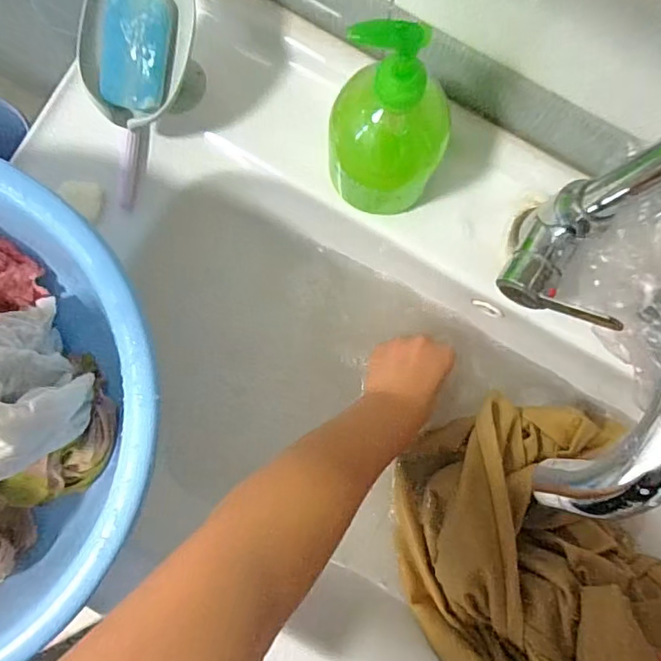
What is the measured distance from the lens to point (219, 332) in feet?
1.578

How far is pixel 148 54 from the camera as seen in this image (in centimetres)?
36.8

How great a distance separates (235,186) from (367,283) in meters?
0.145

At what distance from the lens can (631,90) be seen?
0.328m

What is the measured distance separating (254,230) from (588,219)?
27.3 centimetres

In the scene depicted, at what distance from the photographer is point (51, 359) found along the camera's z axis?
36.2cm

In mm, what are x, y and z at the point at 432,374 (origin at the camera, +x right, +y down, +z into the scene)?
(92, 39, 470)

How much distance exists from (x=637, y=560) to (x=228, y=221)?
45.5 centimetres

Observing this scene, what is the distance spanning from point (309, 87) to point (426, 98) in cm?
14.2

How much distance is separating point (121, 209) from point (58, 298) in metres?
0.086

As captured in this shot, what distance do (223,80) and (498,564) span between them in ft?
1.476

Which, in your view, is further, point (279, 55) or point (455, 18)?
point (279, 55)

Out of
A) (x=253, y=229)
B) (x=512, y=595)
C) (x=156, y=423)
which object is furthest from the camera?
(x=253, y=229)

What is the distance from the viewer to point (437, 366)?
1.563 feet

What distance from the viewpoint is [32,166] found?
16.20 inches

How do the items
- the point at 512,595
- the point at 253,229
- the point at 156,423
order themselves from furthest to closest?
1. the point at 253,229
2. the point at 512,595
3. the point at 156,423

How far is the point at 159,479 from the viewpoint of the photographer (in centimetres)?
45.1

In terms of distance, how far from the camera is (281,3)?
0.410 metres

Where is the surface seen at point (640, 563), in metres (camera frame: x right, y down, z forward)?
(0.260, 0.195, 0.436)

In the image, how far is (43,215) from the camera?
0.330 metres

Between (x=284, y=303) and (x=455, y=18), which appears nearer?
(x=455, y=18)

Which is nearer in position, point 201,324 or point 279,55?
point 279,55

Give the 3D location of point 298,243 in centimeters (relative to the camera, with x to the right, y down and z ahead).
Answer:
(-2.9, -8.0, 48.2)
